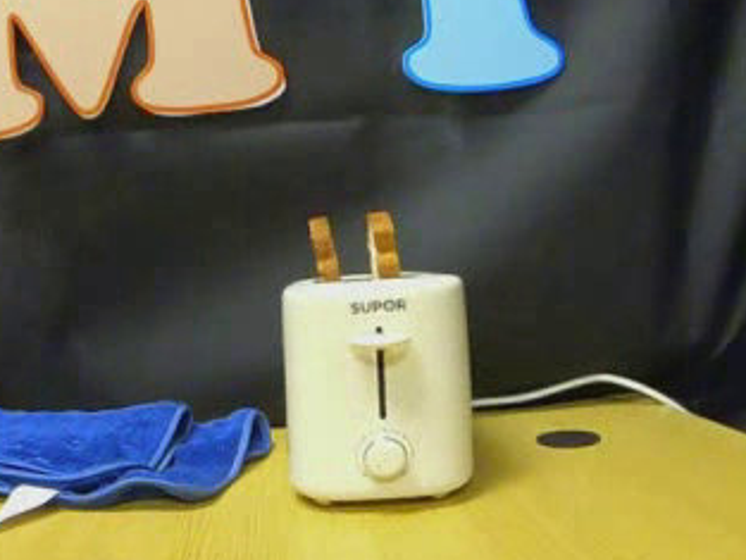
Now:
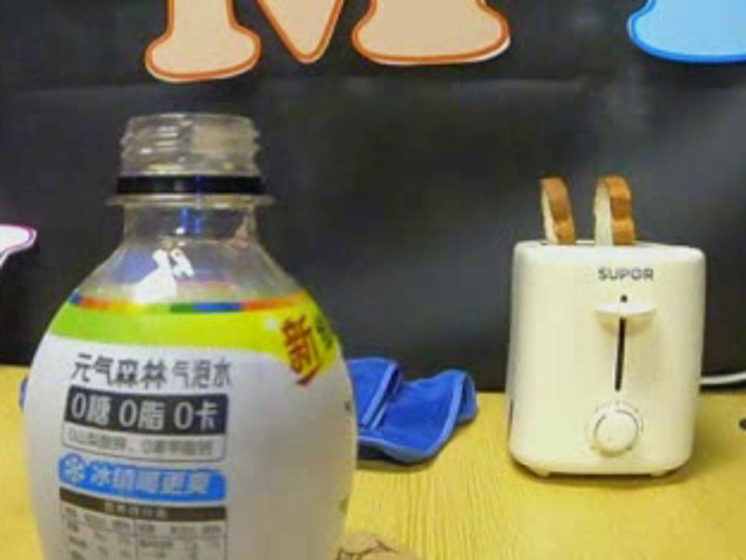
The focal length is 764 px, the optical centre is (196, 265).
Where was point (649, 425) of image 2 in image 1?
[419, 449]
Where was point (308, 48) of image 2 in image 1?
[89, 104]
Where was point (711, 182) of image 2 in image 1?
[493, 207]
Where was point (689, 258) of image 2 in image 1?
[446, 286]
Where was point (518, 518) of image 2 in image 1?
[292, 546]
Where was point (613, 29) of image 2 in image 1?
[389, 66]
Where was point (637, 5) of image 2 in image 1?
[412, 40]
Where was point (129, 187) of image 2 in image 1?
out of view
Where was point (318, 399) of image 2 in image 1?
out of view
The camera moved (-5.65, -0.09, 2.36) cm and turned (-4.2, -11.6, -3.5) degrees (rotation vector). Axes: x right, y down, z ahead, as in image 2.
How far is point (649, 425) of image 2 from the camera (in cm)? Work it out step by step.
Match in image 1: (419, 449)
Lens distortion: too large to triangulate
Depth ≈ 41.7 cm
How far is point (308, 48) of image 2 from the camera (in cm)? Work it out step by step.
Match in image 1: (89, 104)
Lens distortion: too large to triangulate
Depth ≈ 73.0 cm
